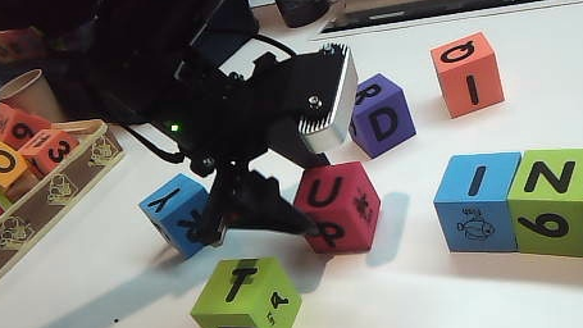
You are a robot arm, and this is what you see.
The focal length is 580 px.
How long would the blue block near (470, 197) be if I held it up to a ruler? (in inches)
3in
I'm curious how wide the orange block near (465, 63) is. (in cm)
5cm
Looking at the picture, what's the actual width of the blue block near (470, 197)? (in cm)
5cm
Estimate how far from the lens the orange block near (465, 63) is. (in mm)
523mm
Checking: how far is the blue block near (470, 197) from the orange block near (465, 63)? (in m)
0.19m
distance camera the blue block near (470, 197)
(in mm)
390mm
